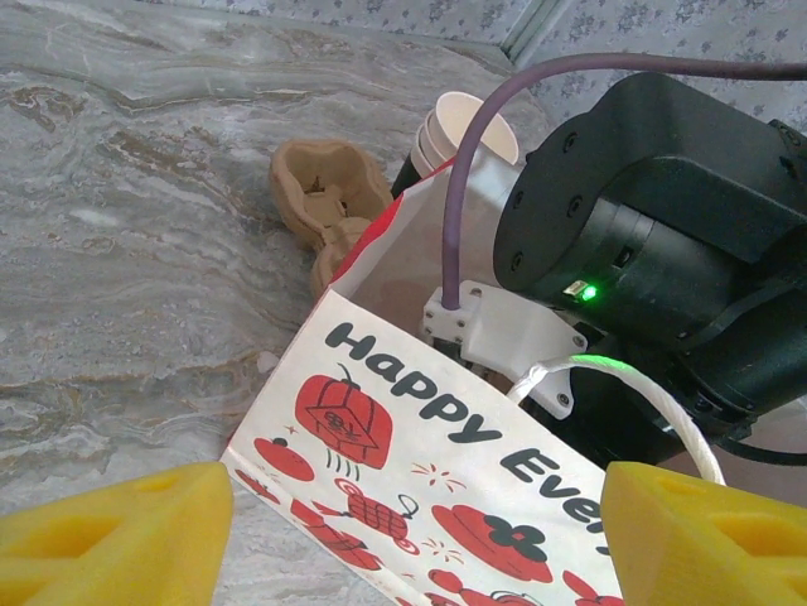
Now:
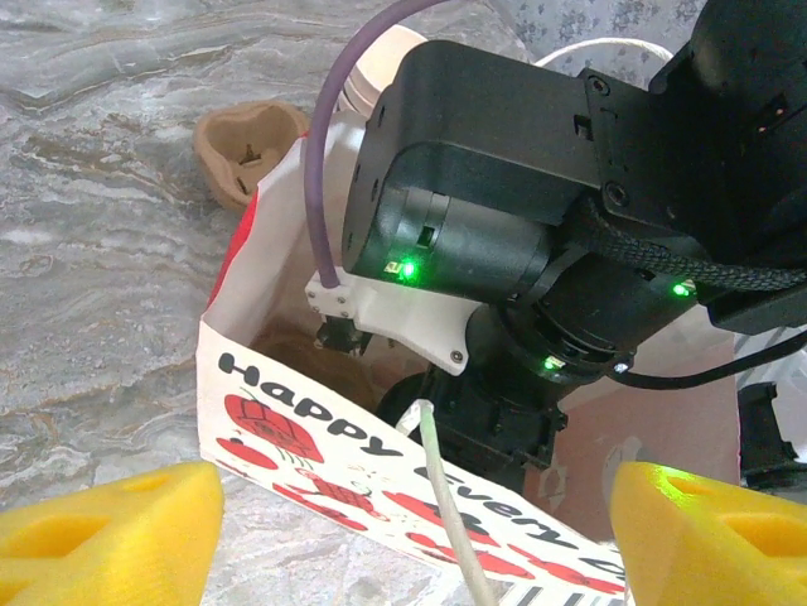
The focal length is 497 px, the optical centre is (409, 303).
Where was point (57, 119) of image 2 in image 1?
[146, 121]
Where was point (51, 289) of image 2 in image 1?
[106, 270]
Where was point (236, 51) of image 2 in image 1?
[315, 97]
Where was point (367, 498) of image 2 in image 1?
[406, 519]
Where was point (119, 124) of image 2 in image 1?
[200, 136]
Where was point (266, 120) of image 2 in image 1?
[339, 158]
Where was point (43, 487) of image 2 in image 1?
[54, 464]
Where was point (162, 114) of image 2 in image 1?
[239, 136]
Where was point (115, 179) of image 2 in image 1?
[187, 184]
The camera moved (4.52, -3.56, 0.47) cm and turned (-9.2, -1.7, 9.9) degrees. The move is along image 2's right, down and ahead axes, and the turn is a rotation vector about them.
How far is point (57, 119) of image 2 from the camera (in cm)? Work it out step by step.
Match in image 1: (146, 121)
Lens distortion: small
With the camera's turn undone = (146, 121) rotated by (9.2, 1.7, -9.9) degrees = (112, 79)
Parallax in x = 112 − 57 = 55 px
Pixels from centre = 112 − 409 = -297 px
Depth = (focal length × move right − pixels from centre × move ahead) ÷ parallax = (497 × 4.52 − (-297) × 0.47) ÷ 55 = (2246.44 − (-139.59)) ÷ 55 = 2386.03 ÷ 55 = 43.4 cm
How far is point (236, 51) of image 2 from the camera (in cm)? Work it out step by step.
Match in image 1: (315, 97)
Lens distortion: small
With the camera's turn undone = (315, 97) rotated by (9.2, 1.7, -9.9) degrees = (279, 18)
Parallax in x = 279 − 236 = 43 px
Pixels from centre = 279 − 409 = -130 px
Depth = (focal length × move right − pixels from centre × move ahead) ÷ parallax = (497 × 4.52 − (-130) × 0.47) ÷ 43 = (2246.44 − (-61.1)) ÷ 43 = 2307.54 ÷ 43 = 53.7 cm
